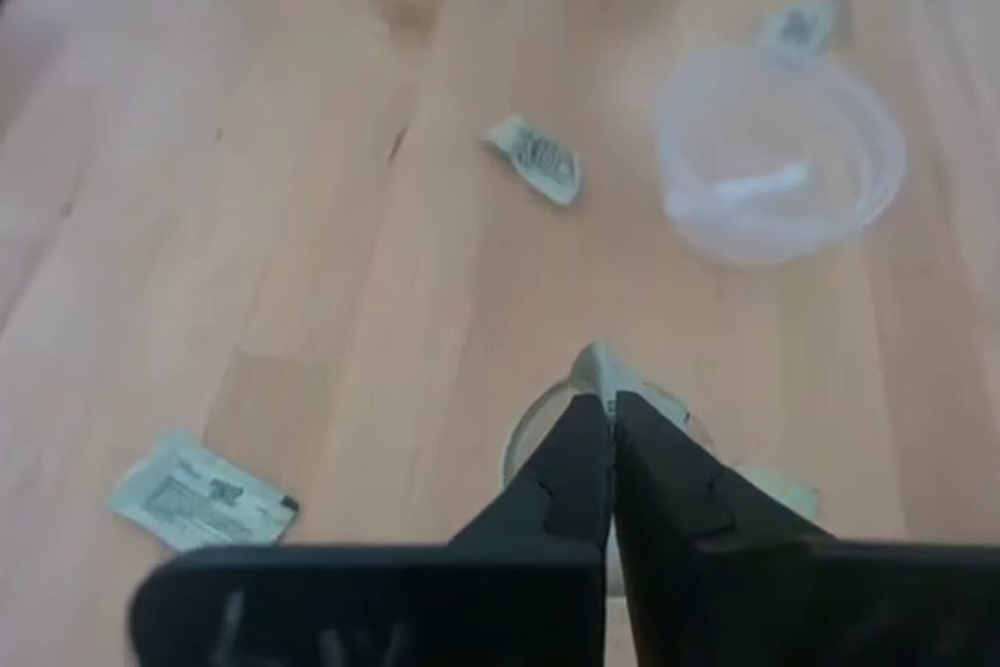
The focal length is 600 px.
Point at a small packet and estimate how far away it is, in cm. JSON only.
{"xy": [545, 163], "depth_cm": 30.1}
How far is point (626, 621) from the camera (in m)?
0.217
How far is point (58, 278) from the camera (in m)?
0.257
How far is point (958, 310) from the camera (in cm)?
28.7
